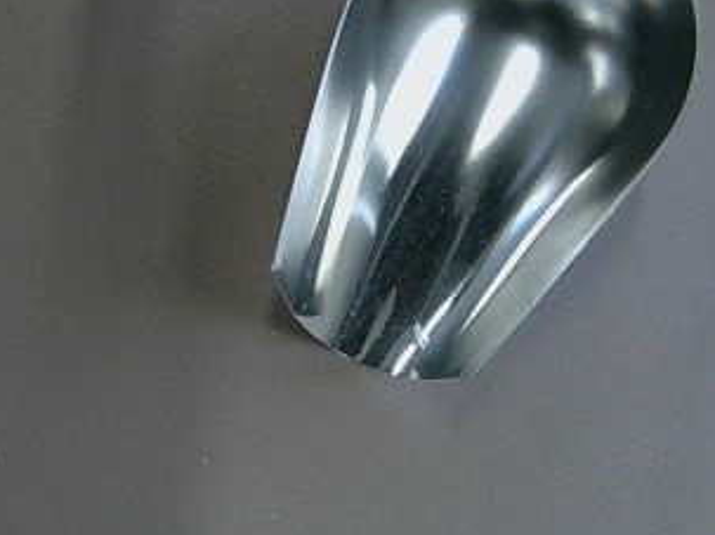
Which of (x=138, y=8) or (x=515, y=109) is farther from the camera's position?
(x=138, y=8)

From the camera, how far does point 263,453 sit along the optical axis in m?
0.334

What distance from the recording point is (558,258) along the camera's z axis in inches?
12.37

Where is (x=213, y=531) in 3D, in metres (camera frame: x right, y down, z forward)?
(-0.044, 0.082, 0.331)

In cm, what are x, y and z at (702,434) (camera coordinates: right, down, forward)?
(10.5, 5.1, 34.3)

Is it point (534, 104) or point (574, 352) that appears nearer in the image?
point (534, 104)

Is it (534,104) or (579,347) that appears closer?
(534,104)

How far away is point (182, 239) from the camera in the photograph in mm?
338

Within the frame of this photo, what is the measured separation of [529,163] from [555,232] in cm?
2.1

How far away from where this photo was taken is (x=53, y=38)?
1.119ft

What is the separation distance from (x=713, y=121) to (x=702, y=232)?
0.114 feet

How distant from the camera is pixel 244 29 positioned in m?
0.345

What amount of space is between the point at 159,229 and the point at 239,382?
0.054m

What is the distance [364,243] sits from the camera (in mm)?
321

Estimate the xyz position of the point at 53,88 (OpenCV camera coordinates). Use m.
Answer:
(-0.096, -0.057, 0.340)

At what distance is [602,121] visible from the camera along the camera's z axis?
31.7cm

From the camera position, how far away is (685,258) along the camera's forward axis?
34.7 cm

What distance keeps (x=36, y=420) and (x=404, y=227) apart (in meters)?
0.128

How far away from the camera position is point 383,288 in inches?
12.70

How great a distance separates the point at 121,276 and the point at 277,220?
52 millimetres

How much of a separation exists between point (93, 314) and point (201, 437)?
51mm
